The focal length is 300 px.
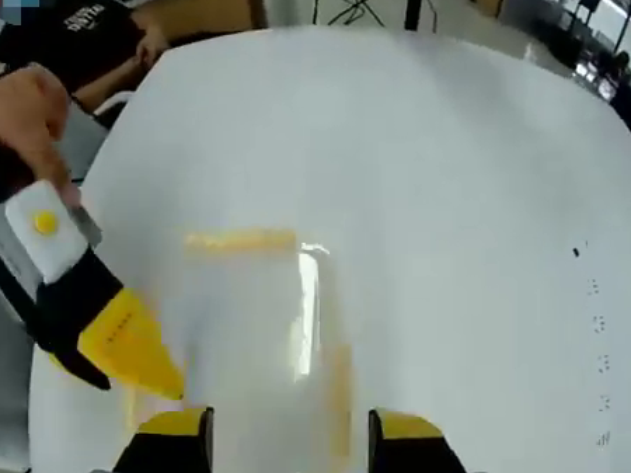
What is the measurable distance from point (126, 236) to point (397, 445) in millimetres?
281

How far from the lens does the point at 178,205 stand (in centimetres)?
26.3

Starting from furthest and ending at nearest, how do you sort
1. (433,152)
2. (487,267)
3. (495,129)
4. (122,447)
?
(495,129) → (433,152) → (487,267) → (122,447)

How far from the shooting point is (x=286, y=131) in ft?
1.005

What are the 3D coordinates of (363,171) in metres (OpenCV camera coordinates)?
(0.046, -0.062, 0.276)

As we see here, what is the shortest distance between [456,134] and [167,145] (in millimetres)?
336

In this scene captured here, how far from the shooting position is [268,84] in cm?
36.0

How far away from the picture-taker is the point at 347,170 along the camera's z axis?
27.6 cm

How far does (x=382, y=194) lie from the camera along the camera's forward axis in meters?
0.262

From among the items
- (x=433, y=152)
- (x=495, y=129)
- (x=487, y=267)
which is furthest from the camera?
(x=495, y=129)

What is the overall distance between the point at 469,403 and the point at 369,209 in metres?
0.177

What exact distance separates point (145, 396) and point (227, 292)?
10.8 centimetres

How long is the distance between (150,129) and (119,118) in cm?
9.6

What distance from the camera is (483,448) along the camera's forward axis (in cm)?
15.5

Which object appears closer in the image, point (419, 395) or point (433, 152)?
point (419, 395)

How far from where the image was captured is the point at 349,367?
0.191 m

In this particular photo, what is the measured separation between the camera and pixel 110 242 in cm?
24.6

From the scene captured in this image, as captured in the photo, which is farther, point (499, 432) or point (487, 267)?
point (487, 267)

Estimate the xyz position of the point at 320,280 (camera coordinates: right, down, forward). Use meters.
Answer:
(0.004, 0.033, 0.223)

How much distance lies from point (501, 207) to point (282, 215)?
21.7cm

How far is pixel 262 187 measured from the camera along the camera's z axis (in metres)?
0.268

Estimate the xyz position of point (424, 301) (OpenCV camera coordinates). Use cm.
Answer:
(8.4, 4.7, 21.4)

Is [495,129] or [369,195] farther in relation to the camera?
[495,129]
